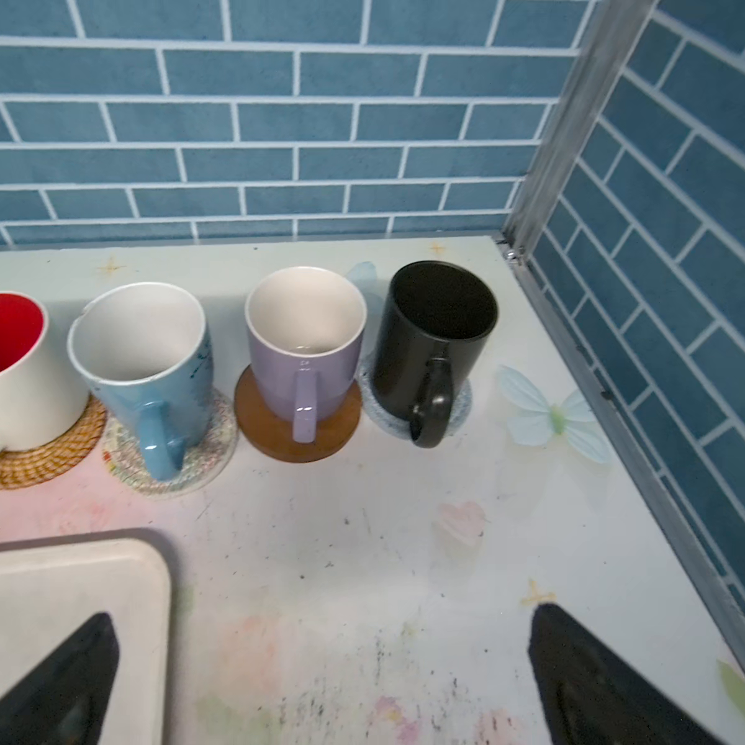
Input: Would a move to the left bring the gripper in line with the blue cup at (141, 352)?
Output: Yes.
Input: How far is the black cup at (442, 308) laterally from where the fingertips are in centimeters? Round it.
Output: 11 to the right
Input: Should you shift left or right to be lined up with the pale woven round at (20, 469)?
Output: left
Input: From the wrist camera, does the brown disc at (269, 433) show up left or right of the gripper?
Output: left
Input: How far is the lavender cup at (306, 308) displaced sideways from the gripper fingers in centimeters? Round it.
Output: 1 to the left
